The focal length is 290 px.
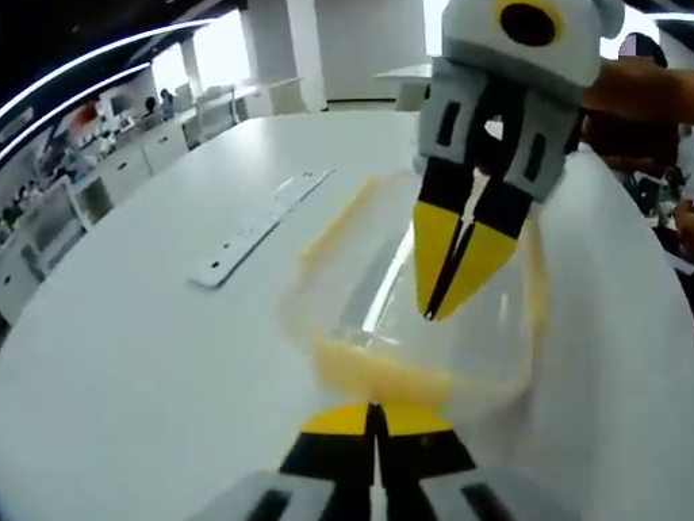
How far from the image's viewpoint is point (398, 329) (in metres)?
0.22

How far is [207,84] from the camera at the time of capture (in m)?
4.64

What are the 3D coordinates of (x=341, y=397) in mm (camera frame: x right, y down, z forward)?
(-5, 95, 184)

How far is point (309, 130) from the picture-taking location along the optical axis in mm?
693

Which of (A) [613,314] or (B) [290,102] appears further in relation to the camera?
(B) [290,102]

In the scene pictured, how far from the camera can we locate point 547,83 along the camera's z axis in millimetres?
92

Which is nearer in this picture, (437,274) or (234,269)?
(437,274)

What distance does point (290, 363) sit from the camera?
0.21 meters

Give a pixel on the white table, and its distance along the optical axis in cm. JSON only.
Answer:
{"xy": [150, 353], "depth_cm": 22.6}

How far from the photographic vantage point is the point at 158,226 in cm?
42.5

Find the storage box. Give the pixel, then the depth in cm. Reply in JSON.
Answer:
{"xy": [407, 313], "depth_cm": 23.0}

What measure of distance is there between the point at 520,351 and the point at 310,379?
16.3 cm

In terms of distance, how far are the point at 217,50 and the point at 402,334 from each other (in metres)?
6.36

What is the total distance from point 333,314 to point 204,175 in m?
0.52

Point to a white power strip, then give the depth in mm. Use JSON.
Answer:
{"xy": [259, 232], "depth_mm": 350}

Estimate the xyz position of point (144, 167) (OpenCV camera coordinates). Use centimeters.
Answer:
(-156.0, -71.6, 168.2)

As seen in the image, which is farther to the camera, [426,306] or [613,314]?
[613,314]

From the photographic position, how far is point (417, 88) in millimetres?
1934

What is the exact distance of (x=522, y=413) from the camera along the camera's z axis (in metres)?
0.15

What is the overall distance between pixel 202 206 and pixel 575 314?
544 millimetres
